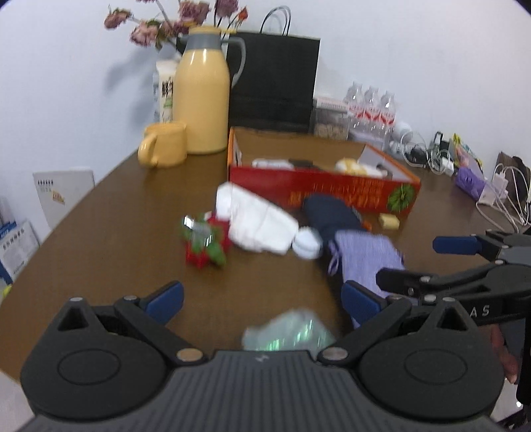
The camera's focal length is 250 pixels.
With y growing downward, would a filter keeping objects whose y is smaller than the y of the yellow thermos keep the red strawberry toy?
no
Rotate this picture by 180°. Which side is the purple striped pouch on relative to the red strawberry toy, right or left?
left
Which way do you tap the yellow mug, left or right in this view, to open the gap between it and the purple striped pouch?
left
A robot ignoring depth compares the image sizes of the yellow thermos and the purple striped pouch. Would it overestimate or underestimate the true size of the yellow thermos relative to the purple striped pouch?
underestimate
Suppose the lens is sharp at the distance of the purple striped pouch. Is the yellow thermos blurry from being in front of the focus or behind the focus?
behind the focus
